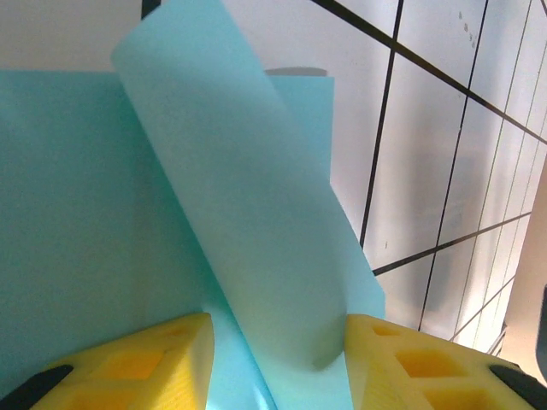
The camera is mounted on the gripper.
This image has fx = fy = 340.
Query: Tell me the distance between the camera and the spot at x=73, y=89.
Result: About 6.1cm.
Query: Depth estimate for the sheet located at x=249, y=222, please.
Result: Estimated at 7.4cm.
Query: Am I right that the spot at x=82, y=213 is closer to the camera than the spot at x=431, y=55, or not?
Result: Yes
Query: How much distance separates the camera from the spot at x=506, y=163?
Result: It's roughly 31.4cm from the lens.
Query: What's the distance to the spot at x=259, y=16 from the camera position?
Result: 8.6cm from the camera.
Query: Is the spot at x=176, y=285 more distant from the camera than 4cm?
Result: Yes
Query: Guess how far the spot at x=30, y=207 is from the lens.
Result: 6.0cm from the camera.
